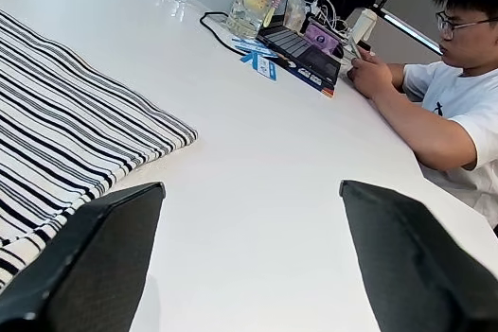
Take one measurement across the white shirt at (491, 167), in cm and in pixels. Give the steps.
Physical size ≈ 36.3 cm
Edge pixels: (481, 76), (497, 222)
Apparent size = √((497 - 481)² + (222 - 76)²) = 147 px
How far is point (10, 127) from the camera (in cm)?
19.5
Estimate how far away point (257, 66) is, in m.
0.54
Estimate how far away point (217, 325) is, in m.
0.17
